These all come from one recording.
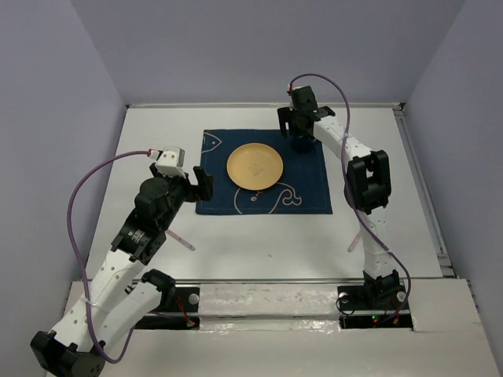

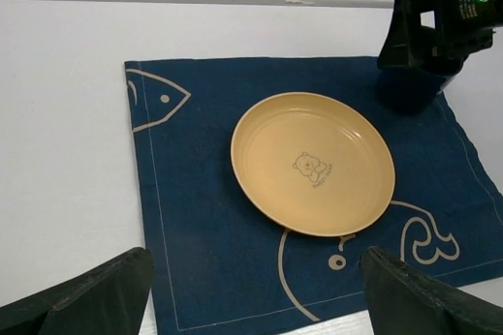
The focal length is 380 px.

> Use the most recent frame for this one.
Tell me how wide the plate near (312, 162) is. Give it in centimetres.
19.9 cm.
